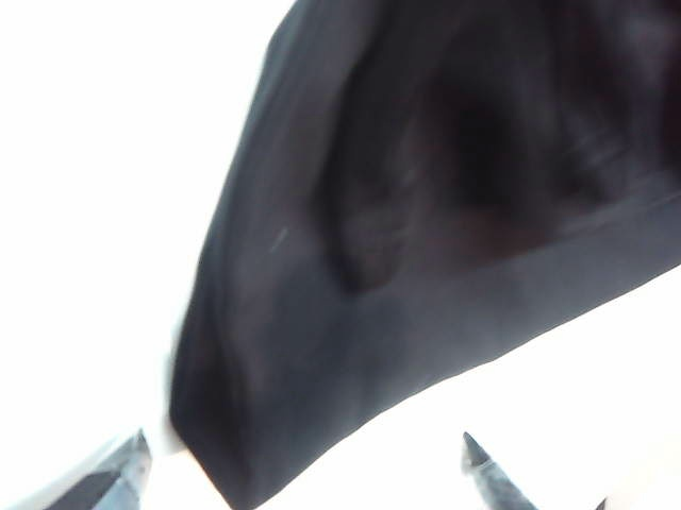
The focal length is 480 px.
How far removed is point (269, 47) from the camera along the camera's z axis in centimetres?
12.5

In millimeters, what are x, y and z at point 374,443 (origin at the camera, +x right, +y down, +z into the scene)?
(9, 68, 175)

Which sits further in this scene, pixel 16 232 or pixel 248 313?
pixel 248 313

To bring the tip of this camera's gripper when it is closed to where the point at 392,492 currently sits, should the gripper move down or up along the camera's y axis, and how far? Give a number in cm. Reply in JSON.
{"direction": "down", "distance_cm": 5.5}

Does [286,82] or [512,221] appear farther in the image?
[512,221]

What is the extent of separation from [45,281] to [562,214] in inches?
6.82

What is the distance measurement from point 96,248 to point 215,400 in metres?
0.050

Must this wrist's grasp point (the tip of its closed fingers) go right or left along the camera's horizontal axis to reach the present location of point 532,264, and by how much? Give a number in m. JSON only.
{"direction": "right", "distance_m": 0.082}

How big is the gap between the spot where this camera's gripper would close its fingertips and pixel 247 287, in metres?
0.048

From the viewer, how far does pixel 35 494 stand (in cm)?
10.5

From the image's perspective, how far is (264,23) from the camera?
0.123 metres

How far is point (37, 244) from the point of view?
99 millimetres

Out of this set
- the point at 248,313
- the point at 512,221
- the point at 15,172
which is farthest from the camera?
the point at 512,221

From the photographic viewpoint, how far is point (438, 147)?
15.5cm

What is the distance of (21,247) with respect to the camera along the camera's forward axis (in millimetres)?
97

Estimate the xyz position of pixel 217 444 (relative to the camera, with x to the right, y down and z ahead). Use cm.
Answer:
(-3.6, 5.2, 13.4)

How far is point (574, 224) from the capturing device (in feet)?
0.643

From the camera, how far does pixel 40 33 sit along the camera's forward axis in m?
0.095

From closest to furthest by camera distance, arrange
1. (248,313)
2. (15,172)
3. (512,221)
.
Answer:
1. (15,172)
2. (248,313)
3. (512,221)

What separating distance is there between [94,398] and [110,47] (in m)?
0.078

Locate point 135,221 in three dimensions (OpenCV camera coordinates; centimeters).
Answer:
(-4.9, -0.8, 11.1)

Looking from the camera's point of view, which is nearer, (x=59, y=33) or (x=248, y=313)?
(x=59, y=33)

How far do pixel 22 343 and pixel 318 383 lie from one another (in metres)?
0.078

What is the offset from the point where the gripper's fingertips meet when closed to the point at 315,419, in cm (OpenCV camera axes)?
(-0.1, 1.3, 5.5)

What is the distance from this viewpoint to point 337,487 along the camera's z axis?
16.8 centimetres

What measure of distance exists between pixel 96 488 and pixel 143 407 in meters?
0.041

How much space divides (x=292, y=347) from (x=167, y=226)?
5.0 cm
